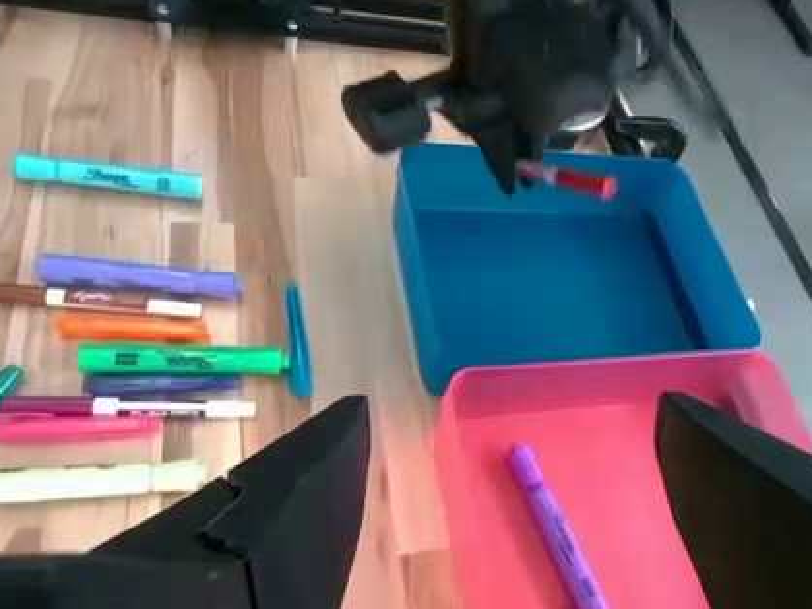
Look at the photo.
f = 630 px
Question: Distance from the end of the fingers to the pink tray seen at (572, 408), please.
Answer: around 36.3 centimetres

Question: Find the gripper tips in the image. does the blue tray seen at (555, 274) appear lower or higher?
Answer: higher

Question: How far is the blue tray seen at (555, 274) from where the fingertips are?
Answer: around 42.5 centimetres

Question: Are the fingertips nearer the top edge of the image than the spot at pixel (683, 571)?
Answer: yes

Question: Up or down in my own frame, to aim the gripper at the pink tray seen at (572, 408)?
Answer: down

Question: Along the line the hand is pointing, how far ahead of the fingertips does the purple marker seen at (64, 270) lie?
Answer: around 28.1 centimetres

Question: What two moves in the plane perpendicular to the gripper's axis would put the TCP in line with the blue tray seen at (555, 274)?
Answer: right: 6.6 centimetres, down: 10.2 centimetres

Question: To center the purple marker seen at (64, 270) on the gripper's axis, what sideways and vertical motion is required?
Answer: left: 26.3 centimetres, down: 6.0 centimetres

